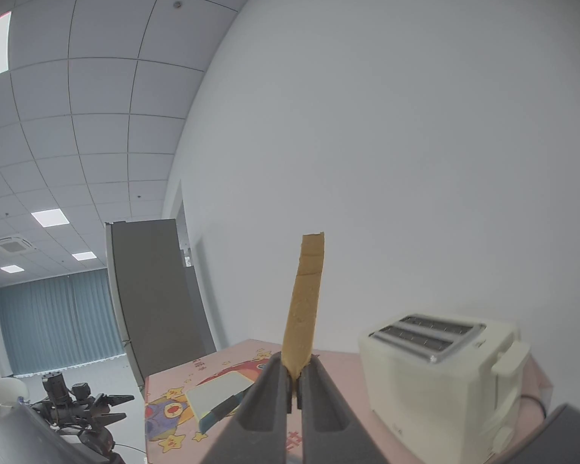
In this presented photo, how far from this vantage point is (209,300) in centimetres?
145.9

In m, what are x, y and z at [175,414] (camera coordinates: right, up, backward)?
(-0.314, -0.472, -0.339)

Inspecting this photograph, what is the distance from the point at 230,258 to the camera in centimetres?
109.2

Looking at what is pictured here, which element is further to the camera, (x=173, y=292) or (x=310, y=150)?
(x=173, y=292)

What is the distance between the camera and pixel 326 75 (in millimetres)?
540

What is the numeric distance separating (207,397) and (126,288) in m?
0.955

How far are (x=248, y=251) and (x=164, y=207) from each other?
288.2 centimetres

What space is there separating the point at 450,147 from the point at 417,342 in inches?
14.67

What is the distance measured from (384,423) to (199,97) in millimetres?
2269

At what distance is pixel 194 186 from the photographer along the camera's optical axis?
5.079 feet

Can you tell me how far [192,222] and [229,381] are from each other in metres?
1.435

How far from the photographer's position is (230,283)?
111.8 centimetres

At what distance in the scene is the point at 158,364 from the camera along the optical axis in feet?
2.947

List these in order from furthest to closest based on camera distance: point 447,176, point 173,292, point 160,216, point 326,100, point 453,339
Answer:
point 160,216 > point 173,292 > point 326,100 > point 447,176 > point 453,339

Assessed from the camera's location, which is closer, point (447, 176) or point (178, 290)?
point (447, 176)

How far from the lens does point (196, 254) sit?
5.321 ft

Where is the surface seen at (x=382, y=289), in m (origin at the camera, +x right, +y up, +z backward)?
(0.235, -0.142, -0.448)

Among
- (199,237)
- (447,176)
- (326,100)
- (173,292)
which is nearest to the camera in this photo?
(447,176)

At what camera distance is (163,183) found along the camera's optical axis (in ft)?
8.468

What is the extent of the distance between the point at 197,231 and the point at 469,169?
5.531 feet

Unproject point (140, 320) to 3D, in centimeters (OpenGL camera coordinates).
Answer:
(-92.3, -51.8, -94.4)

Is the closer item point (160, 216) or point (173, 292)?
point (173, 292)

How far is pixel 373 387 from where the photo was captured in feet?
0.792
